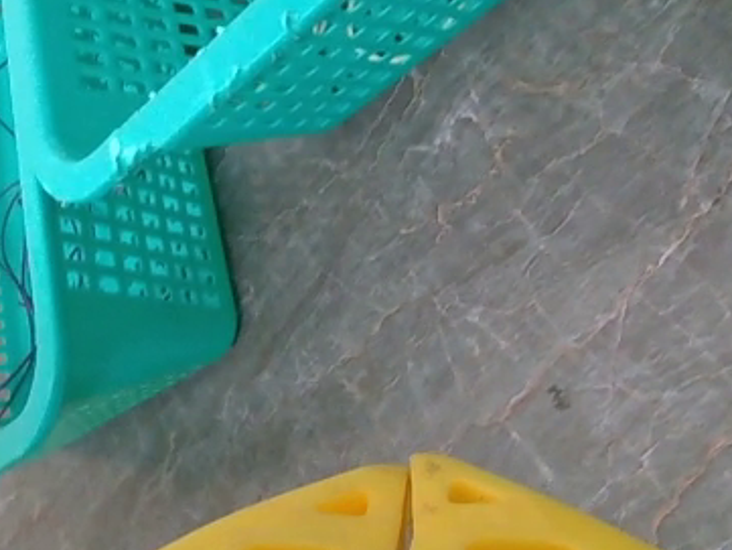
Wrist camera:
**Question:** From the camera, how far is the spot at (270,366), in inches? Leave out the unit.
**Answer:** 13.5

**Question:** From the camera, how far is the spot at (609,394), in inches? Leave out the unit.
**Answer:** 9.3

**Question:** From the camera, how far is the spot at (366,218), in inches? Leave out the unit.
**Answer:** 12.1

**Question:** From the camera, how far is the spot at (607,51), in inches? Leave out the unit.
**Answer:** 9.4

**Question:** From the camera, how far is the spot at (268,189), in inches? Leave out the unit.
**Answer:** 13.7

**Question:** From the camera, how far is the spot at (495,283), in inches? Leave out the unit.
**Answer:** 10.5

